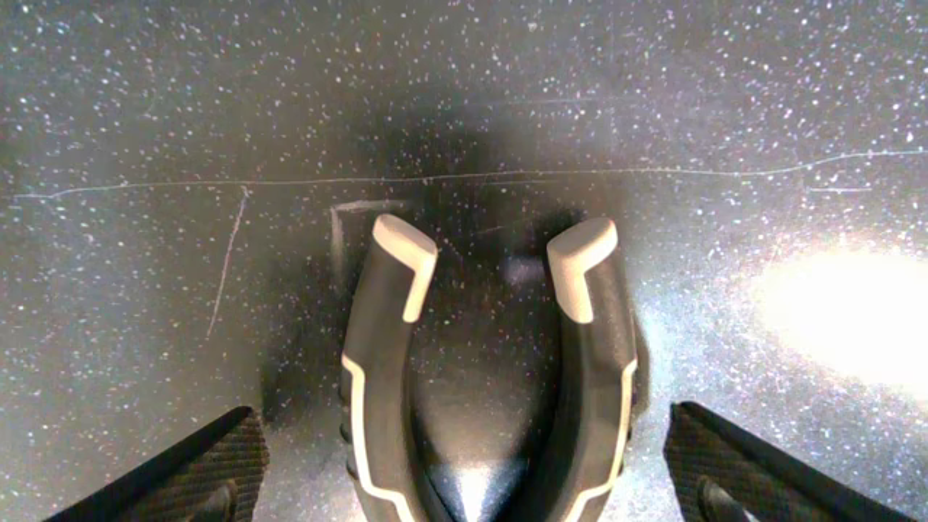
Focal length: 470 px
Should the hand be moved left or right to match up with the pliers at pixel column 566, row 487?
The answer is right.
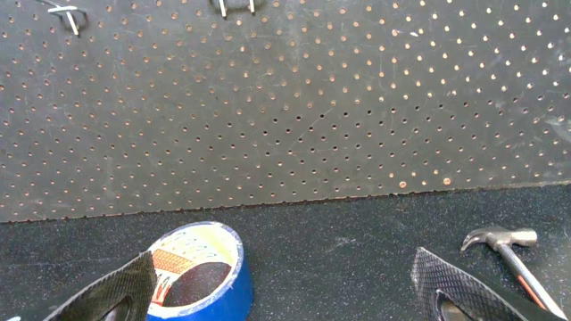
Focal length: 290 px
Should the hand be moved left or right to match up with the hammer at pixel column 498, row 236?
The answer is right.
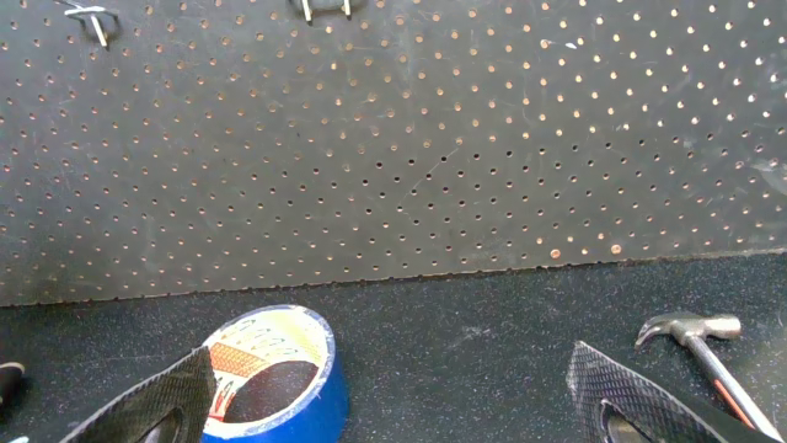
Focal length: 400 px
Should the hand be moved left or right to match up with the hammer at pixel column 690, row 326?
The answer is right.
